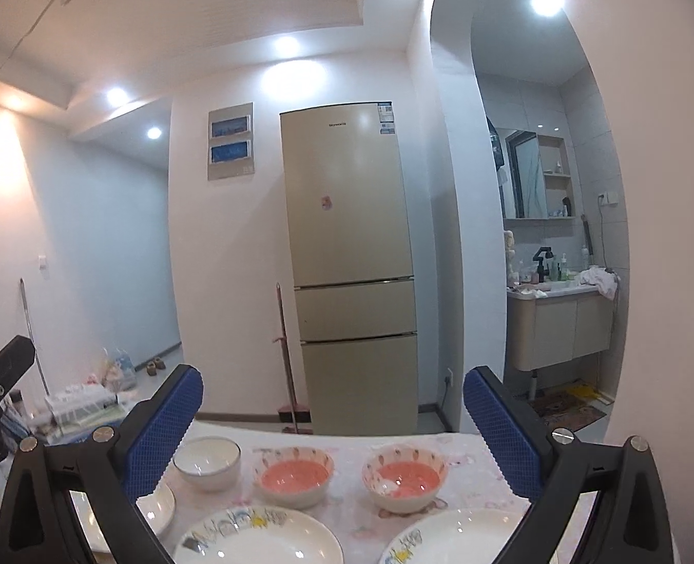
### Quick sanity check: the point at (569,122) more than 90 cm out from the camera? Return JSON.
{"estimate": true}

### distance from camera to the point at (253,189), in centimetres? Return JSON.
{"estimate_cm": 181}

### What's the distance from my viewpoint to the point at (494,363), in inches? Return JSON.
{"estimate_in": 57}

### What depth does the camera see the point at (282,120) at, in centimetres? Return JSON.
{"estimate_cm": 129}

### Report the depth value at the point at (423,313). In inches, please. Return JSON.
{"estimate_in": 74}

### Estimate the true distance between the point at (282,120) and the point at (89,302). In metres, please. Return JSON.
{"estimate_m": 2.41}

